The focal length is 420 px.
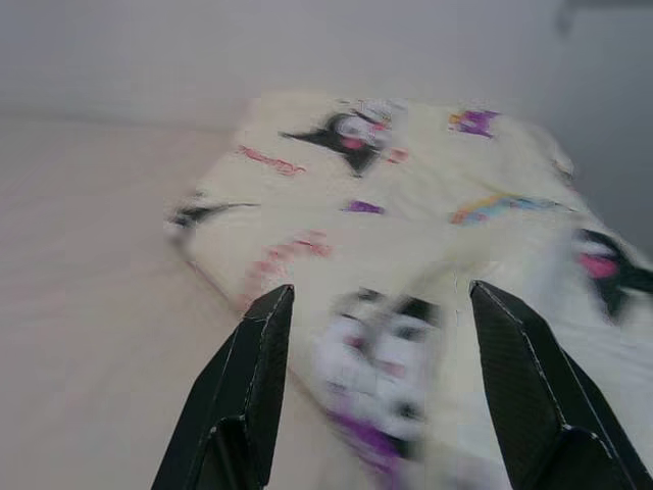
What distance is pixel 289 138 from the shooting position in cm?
75.3

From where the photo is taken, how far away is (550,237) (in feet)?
1.129

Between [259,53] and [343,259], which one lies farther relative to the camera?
[259,53]

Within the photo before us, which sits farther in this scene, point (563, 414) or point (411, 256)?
point (411, 256)

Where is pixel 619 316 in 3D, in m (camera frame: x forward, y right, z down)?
(0.390, 0.272, 0.066)

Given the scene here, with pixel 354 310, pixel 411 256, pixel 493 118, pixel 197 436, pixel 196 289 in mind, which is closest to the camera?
pixel 197 436

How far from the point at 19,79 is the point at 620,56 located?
1.221 meters

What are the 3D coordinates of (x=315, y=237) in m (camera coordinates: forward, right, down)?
(0.442, -0.017, -0.010)

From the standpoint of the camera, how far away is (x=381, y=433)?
30.4 cm

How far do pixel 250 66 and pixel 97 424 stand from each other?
689mm

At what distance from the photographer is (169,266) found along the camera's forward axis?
53.2cm

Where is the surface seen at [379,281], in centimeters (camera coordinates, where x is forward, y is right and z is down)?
(39.0, 4.5, 3.2)

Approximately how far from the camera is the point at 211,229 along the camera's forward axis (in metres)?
0.489

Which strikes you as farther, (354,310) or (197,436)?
(354,310)

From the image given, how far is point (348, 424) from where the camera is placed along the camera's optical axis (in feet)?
1.051

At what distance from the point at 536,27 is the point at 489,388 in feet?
2.916

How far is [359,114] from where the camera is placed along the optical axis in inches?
31.32

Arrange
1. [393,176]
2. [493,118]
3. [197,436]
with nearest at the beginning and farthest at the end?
1. [197,436]
2. [393,176]
3. [493,118]

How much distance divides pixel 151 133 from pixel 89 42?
218 mm

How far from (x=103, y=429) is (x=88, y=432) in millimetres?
12

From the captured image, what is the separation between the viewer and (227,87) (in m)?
0.842

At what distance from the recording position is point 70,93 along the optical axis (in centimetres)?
88.1

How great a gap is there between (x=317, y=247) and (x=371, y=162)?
0.317m
